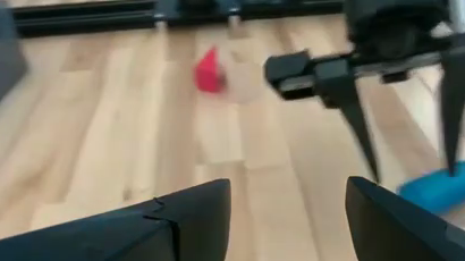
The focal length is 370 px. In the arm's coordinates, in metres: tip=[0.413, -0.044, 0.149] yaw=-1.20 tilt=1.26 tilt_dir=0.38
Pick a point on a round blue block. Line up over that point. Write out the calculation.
Round blue block: at (437, 191)
Going straight down, the gripper lands: below the picture
Offset right in the picture ~ 0.124 m
Offset up in the picture ~ 0.116 m
Picture right, in the arm's axes = (cos(yaw), sin(yaw)) = (cos(-1.20), sin(-1.20)) = (0.362, -0.932)
Picture up, in the arm's axes = (-sin(yaw), cos(yaw)) = (0.932, 0.362)
Move = offset right * picture right + offset up * picture up = 0.124 * (0.362, -0.932) + 0.116 * (0.932, 0.362) = (0.153, -0.074) m
New position = tip + move = (0.413, -0.044) + (0.153, -0.074) = (0.566, -0.118) m
Distance to move = sqrt(0.153**2 + (-0.074)**2) = 0.170 m
Lined up before the move (within 0.02 m)? 0.170 >= 0.02, so no
